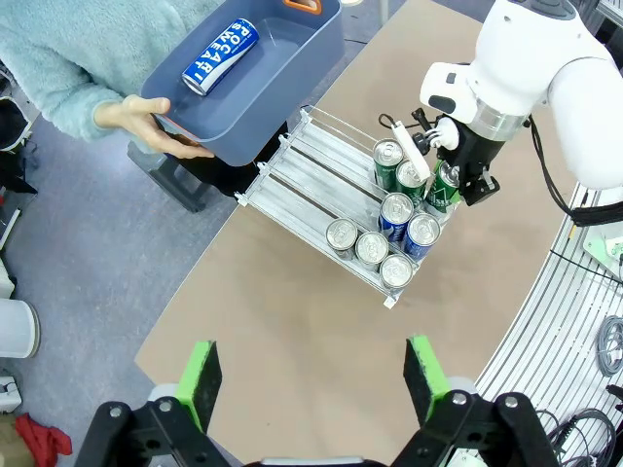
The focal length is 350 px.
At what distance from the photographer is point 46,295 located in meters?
1.79

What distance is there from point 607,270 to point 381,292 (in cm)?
64.3

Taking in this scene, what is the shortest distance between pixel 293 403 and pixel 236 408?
12.1 cm

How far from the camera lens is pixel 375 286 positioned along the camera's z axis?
2.087 feet

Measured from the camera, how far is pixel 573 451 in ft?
1.91

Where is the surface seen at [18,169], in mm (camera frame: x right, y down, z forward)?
(-2032, -461, 1777)

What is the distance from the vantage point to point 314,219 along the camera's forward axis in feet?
2.26

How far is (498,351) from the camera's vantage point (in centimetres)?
69.4

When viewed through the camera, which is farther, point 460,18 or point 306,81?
point 460,18

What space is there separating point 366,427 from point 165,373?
434 mm

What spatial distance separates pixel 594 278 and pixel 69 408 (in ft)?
8.43

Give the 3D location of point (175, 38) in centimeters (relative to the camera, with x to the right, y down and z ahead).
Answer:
(-23.5, -33.9, 50.2)

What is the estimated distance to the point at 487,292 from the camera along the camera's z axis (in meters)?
0.61

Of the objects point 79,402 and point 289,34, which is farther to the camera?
point 79,402

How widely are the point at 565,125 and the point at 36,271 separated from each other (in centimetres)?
267.3

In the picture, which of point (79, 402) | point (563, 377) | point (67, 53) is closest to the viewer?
point (67, 53)

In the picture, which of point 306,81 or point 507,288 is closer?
point 306,81

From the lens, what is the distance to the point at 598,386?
0.62m

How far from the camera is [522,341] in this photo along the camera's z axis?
27.15 inches

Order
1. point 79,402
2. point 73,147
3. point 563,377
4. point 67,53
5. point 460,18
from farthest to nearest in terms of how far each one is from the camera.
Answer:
1. point 73,147
2. point 79,402
3. point 460,18
4. point 563,377
5. point 67,53

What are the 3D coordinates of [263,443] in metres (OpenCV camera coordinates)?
(-0.099, 0.414, 0.612)

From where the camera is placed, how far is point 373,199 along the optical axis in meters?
0.68

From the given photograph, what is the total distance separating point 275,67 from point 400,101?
326 mm
